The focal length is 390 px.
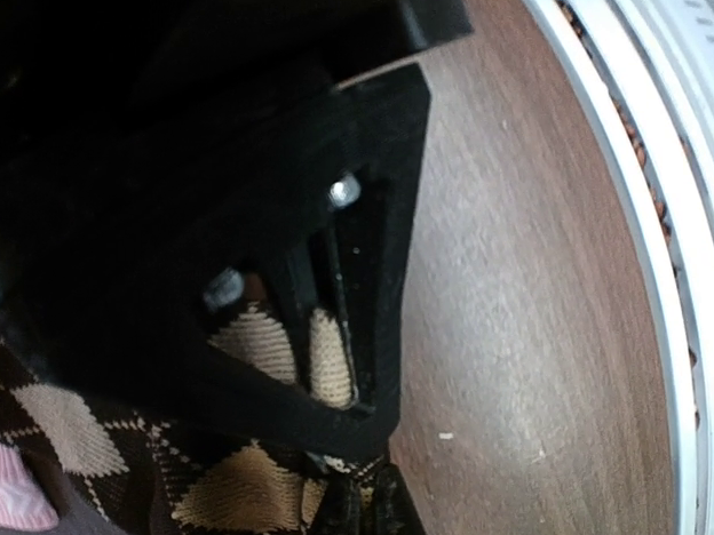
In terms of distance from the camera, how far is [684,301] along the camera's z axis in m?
0.108

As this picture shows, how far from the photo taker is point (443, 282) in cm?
10.9

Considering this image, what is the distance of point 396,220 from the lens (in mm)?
65

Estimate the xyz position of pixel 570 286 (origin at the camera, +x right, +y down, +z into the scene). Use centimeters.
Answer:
(6.7, 0.6, 10.9)

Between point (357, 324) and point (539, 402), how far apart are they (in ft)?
0.235

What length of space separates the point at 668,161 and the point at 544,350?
9.2 centimetres

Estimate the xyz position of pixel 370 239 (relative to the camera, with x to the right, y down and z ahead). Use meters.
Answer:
(0.002, -0.005, 0.067)

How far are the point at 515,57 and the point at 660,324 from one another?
0.356 feet

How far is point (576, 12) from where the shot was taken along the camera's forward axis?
116 millimetres

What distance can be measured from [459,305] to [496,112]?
0.208ft

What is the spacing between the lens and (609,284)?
0.358 ft

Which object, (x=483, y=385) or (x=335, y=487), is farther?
(x=483, y=385)

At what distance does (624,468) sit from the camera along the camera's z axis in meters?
0.105

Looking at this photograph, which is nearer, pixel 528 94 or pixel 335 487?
pixel 335 487

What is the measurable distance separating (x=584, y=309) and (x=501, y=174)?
0.051 metres

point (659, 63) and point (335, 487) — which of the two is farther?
point (659, 63)

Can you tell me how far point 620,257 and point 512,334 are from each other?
4.9cm

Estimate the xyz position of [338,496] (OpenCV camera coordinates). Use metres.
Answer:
(-0.004, 0.049, 0.072)

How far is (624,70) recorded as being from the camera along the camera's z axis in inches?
4.49

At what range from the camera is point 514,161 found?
4.40 inches

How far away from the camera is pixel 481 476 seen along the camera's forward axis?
105 millimetres
